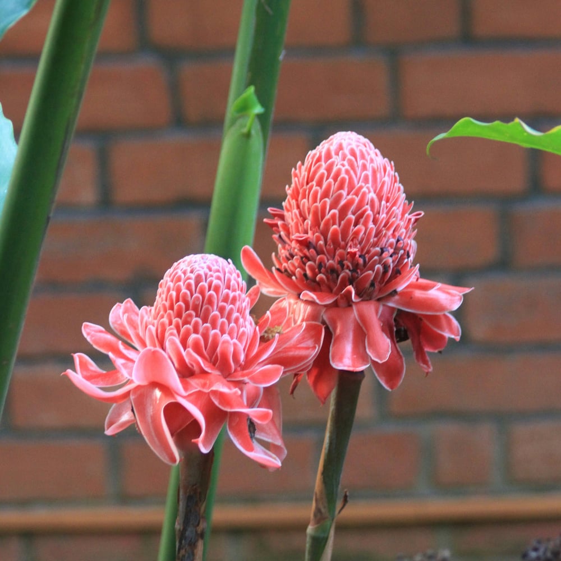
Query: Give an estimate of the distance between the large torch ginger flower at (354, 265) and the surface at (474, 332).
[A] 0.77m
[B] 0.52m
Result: A
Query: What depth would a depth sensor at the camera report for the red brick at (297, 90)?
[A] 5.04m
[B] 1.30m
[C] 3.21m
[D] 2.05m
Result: B
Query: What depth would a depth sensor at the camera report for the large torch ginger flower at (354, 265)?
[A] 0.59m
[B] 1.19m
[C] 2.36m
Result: A
